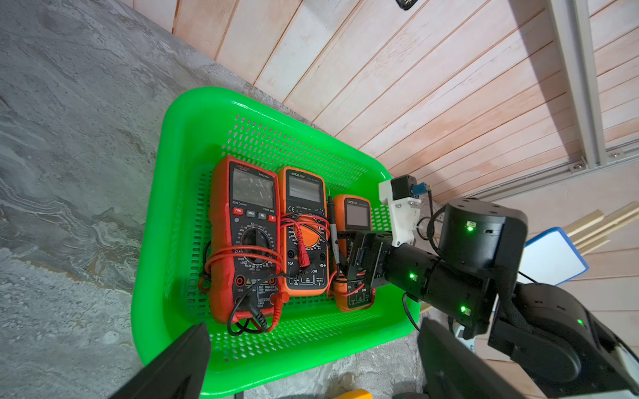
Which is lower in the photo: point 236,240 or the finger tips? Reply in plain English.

In the photo, the finger tips appear lower than point 236,240.

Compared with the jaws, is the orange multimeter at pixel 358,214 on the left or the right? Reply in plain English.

For the orange multimeter at pixel 358,214, it's right.

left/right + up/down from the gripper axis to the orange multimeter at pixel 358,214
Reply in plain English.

Move the gripper 0.074 m right and 0.096 m down.

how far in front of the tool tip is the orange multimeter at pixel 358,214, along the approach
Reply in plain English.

Approx. 0.262 m.

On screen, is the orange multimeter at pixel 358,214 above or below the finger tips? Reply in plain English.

The orange multimeter at pixel 358,214 appears above the finger tips in the picture.

